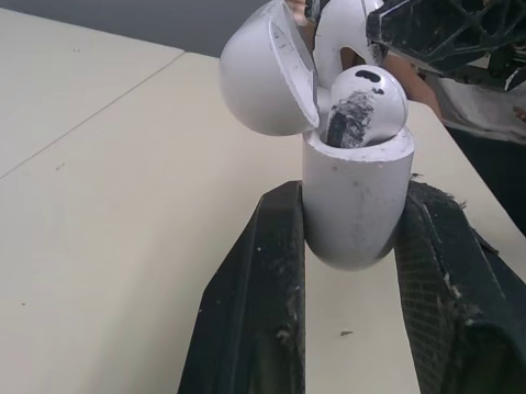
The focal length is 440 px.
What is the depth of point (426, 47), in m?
0.10
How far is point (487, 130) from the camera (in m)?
1.11
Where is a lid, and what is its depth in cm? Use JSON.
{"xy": [267, 69], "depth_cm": 7.4}
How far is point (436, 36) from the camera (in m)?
0.11
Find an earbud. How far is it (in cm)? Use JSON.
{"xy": [368, 99], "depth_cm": 7.7}
